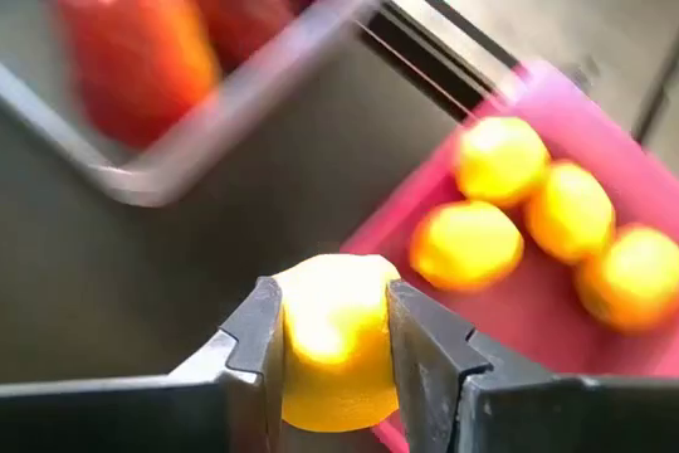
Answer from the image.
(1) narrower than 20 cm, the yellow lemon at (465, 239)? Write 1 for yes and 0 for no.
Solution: 1
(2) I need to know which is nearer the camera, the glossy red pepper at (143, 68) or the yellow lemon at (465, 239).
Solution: glossy red pepper
